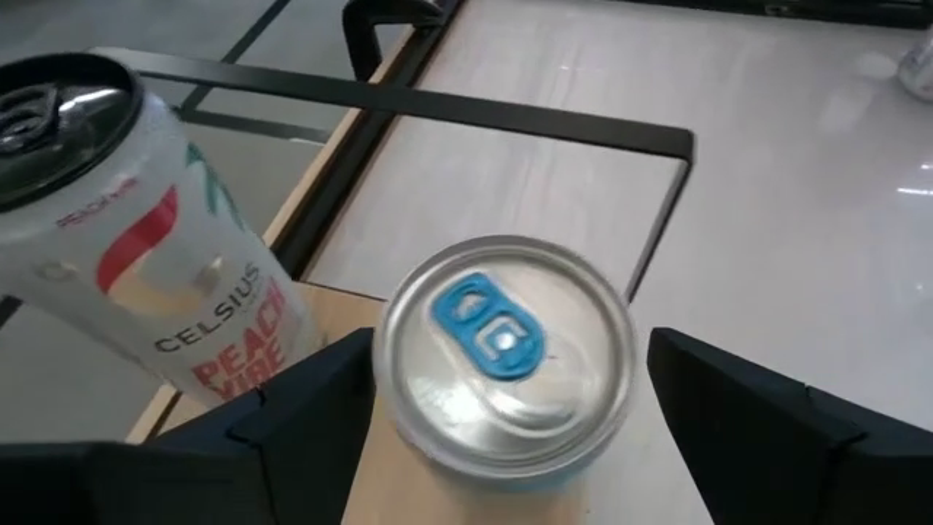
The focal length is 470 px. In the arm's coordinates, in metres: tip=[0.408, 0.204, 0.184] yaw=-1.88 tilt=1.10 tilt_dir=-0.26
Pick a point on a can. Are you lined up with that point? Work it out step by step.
Can: at (137, 257)
Spot straight below the gripper: (514, 350)
Offset right in the image: about -0.087 m
Offset up in the image: about 0.016 m
Image right, in the arm's axes = (cos(yaw), sin(yaw)) = (cos(-1.88), sin(-1.88)) = (-0.304, -0.953)
Image up, in the arm's axes = (-sin(yaw), cos(yaw)) = (0.953, -0.304)
Move = offset right * image right + offset up * image up = -0.087 * (-0.304, -0.953) + 0.016 * (0.953, -0.304) = (0.042, 0.078) m
Target = tip + move = (0.408, 0.204) + (0.042, 0.078) = (0.450, 0.282) m
Distance to move = sqrt(0.042^2 + 0.078^2) = 0.089 m
Lined up (within 0.02 m)? 0.089 >= 0.02, so no
